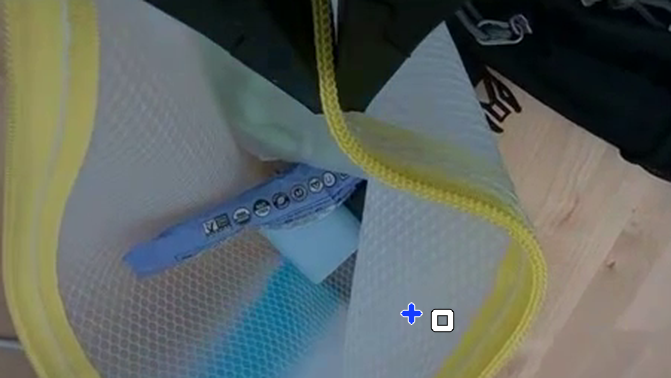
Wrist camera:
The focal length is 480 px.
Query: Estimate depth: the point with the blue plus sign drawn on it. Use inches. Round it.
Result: 5
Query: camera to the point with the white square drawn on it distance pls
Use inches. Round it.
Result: 5
